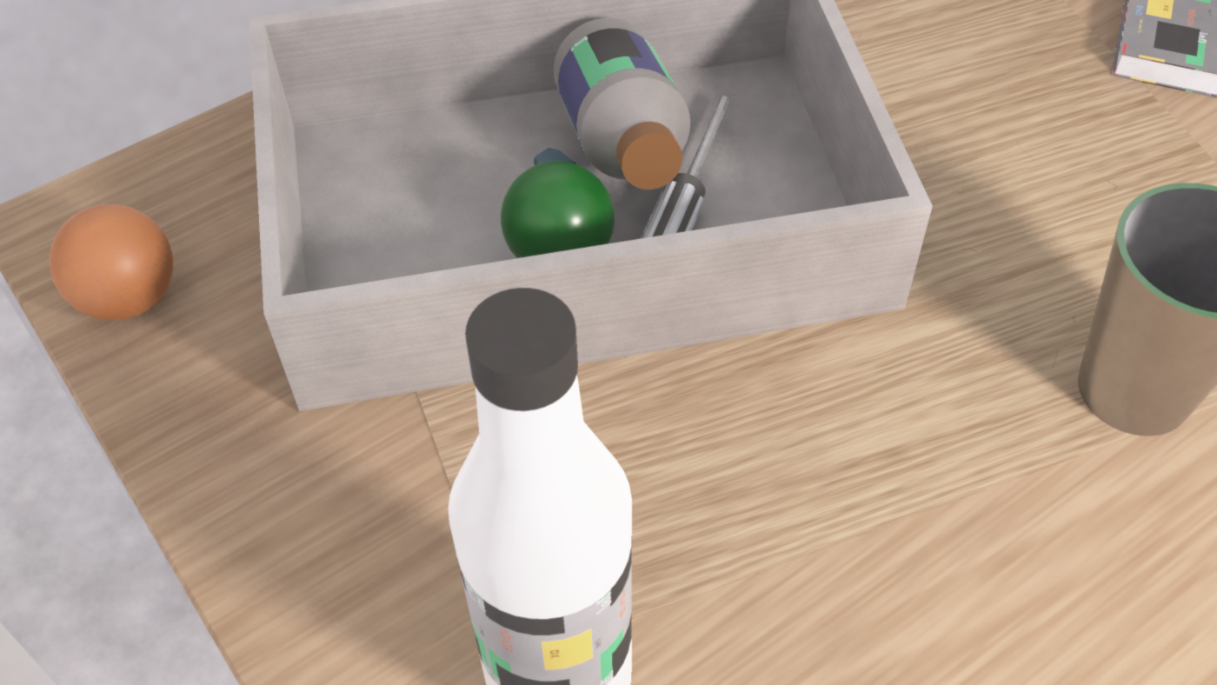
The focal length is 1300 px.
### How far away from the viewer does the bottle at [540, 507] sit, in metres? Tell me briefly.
Around 0.390 m.

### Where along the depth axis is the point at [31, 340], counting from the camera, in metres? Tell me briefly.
Roughly 1.786 m.

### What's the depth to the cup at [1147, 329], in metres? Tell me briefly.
It's about 0.539 m away.

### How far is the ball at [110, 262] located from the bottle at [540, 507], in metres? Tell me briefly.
It's about 0.319 m.

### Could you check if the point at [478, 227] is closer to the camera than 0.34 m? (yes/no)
No

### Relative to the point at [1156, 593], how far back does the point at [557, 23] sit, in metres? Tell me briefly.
Close to 0.153 m.

